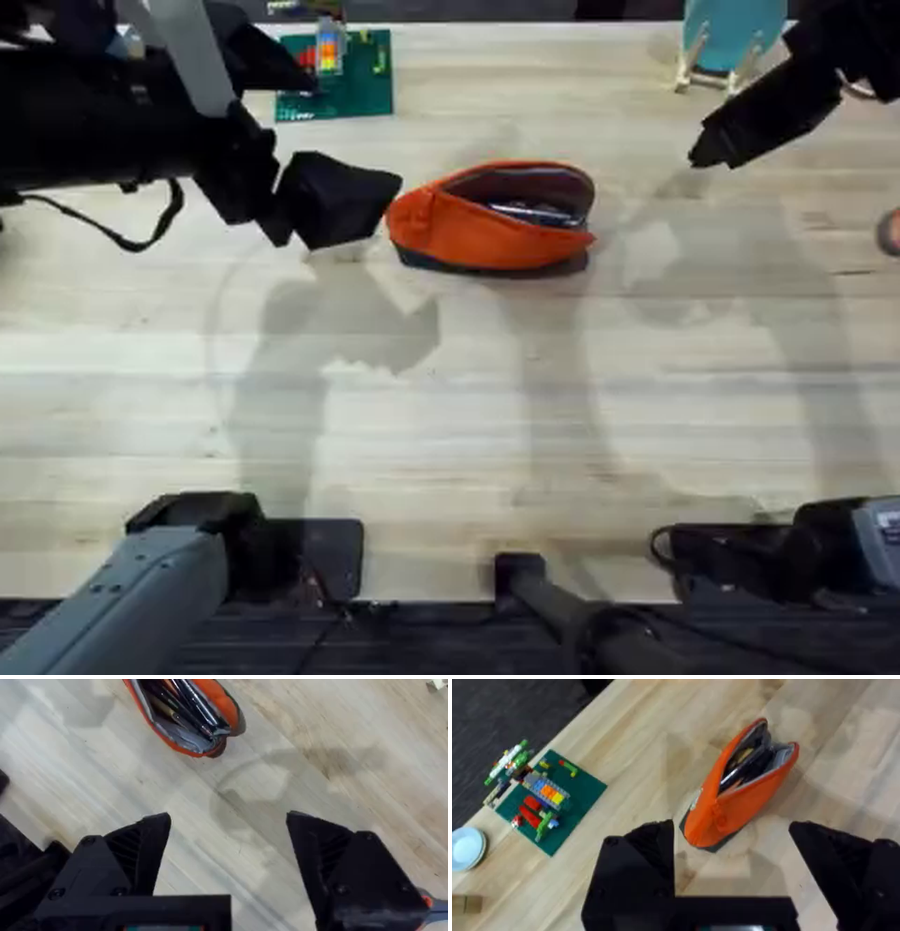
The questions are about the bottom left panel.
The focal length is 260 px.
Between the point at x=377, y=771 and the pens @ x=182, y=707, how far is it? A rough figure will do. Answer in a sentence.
Measured in 3D, the distance from the pens @ x=182, y=707 to the point at x=377, y=771 is 30cm.
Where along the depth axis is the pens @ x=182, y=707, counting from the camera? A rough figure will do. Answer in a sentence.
The distance from the camera to the pens @ x=182, y=707 comes out to 36cm.
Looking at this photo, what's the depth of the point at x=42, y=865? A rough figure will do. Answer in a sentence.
The point at x=42, y=865 sits 43cm from the camera.
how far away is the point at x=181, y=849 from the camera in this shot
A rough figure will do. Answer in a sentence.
The z-distance from the camera to the point at x=181, y=849 is 44cm.
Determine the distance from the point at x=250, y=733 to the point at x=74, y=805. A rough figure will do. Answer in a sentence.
Measured in 3D, the distance from the point at x=250, y=733 to the point at x=74, y=805 is 33cm.
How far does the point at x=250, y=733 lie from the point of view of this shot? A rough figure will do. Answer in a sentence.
The camera is separated from the point at x=250, y=733 by 39cm.
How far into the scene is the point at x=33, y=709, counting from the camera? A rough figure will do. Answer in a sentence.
The camera is separated from the point at x=33, y=709 by 43cm.
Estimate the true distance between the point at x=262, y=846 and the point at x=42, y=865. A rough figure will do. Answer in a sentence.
The actual distance between the point at x=262, y=846 and the point at x=42, y=865 is close to 37cm.
